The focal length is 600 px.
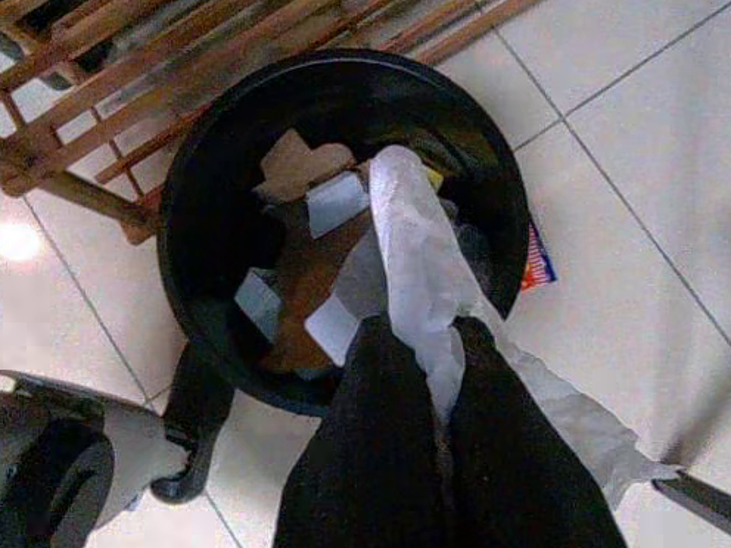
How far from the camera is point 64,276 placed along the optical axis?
71.0 cm

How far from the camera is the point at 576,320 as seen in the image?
641 millimetres

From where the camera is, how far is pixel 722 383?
618 millimetres

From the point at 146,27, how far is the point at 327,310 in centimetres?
50.0

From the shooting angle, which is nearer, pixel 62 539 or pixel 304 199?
pixel 62 539

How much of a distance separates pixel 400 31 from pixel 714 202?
39.5 centimetres

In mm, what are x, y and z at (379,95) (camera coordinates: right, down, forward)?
(11, -145, 488)

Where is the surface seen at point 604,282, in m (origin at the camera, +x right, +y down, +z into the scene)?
(0.261, 0.009, 0.643)

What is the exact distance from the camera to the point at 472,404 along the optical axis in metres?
0.068

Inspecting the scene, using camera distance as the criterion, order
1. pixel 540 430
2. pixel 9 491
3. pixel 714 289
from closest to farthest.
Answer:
pixel 540 430, pixel 9 491, pixel 714 289

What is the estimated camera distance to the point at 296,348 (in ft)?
1.537

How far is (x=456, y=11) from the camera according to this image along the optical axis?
2.068ft

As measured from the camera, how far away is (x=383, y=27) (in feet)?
2.263

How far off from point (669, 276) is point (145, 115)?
21.25 inches

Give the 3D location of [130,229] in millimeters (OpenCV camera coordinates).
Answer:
(-238, -45, 611)

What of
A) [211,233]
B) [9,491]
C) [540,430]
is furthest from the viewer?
[211,233]

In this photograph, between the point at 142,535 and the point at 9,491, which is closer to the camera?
the point at 9,491

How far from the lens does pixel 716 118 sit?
646 mm

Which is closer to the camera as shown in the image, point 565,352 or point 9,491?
point 9,491

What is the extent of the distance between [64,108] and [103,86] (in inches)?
1.32

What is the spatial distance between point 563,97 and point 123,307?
55.8 centimetres

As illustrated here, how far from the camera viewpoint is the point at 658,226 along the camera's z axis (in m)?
0.644

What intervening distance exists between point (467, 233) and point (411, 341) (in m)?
0.430
